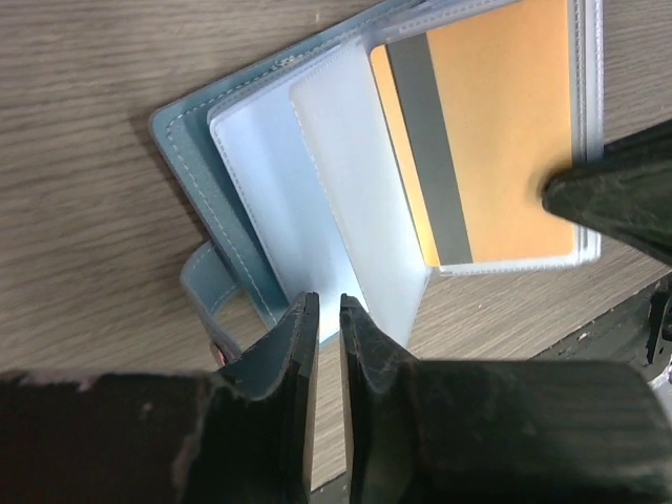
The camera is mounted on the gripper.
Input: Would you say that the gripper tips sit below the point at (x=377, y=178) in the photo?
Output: Yes.
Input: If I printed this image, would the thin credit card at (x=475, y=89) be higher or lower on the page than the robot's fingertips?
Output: Higher.
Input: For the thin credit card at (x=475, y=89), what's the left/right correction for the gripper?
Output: Right: 1.8 in.
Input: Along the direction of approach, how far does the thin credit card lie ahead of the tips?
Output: 1.5 in.
